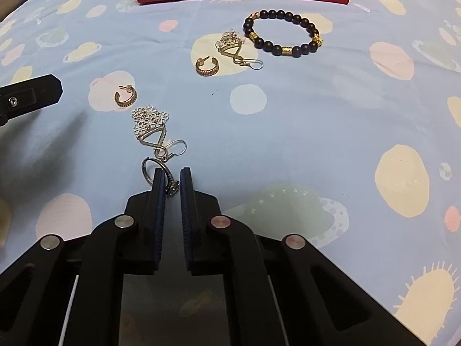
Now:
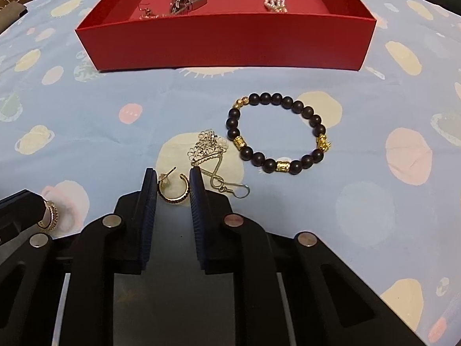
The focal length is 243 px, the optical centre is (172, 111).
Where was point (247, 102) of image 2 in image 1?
[258, 16]
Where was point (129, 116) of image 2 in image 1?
[167, 27]
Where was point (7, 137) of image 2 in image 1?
[54, 56]
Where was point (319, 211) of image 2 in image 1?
[318, 81]
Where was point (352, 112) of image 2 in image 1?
[340, 27]
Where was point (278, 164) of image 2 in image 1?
[283, 48]
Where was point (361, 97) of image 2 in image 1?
[349, 19]
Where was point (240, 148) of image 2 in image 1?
[254, 40]
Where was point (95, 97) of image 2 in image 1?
[137, 19]
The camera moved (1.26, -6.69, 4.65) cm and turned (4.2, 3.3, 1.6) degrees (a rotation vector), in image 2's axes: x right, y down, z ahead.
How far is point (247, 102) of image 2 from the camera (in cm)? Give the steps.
Match in image 1: (258, 16)
Lens distortion: too large to triangulate
Depth ≈ 16.1 cm
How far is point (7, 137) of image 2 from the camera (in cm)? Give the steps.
Match in image 1: (54, 56)
Lens distortion: too large to triangulate
Depth ≈ 20.0 cm
